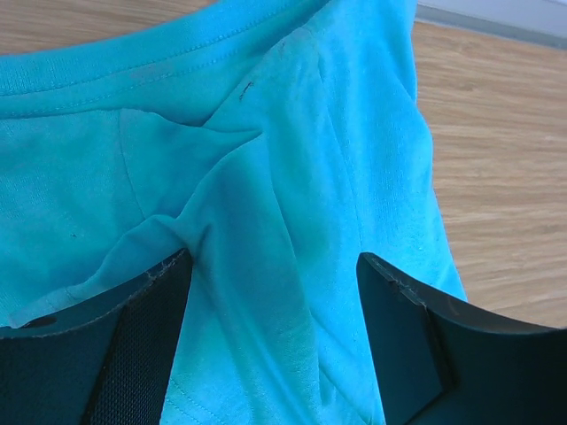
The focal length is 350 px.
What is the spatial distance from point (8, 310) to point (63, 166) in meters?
0.056

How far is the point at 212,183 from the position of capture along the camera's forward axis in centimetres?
14.1

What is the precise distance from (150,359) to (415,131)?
14.9 cm

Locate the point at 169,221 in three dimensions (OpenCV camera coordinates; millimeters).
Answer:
(-46, 3, 140)

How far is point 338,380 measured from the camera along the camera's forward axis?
0.173m

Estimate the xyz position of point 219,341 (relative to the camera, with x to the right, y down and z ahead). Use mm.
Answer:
(-29, 56, 153)

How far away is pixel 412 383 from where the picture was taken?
0.092 meters

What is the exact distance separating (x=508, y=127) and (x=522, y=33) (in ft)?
0.198

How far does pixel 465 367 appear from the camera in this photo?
0.215ft

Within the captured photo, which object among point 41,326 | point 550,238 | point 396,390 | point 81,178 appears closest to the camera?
point 41,326

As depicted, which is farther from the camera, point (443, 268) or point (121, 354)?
point (443, 268)

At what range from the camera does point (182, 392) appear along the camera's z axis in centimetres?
15.0

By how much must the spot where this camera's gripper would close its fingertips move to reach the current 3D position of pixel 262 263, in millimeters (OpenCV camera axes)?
(-6, 3, 0)

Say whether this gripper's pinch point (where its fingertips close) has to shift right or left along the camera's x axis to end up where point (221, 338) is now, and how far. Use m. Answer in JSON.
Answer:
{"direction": "left", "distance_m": 0.024}

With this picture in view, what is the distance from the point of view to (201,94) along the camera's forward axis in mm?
142

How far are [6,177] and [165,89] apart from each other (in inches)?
2.56

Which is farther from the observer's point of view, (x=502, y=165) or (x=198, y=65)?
(x=502, y=165)

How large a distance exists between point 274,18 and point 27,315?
15.2cm

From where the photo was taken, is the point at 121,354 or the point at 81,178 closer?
the point at 121,354

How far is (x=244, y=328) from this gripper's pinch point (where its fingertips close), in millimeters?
35

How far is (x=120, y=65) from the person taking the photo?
131mm

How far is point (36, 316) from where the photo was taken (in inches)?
4.92

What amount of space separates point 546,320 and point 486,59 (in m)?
0.192

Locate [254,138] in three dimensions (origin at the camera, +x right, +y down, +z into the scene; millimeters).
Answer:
(-12, -31, 144)

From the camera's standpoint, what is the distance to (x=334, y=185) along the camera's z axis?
0.156 metres

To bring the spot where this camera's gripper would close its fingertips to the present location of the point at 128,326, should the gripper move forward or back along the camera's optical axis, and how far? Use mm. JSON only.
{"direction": "back", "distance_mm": 63}

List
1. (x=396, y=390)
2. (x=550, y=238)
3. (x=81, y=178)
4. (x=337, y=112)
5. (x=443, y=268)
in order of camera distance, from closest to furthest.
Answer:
(x=396, y=390), (x=81, y=178), (x=337, y=112), (x=443, y=268), (x=550, y=238)
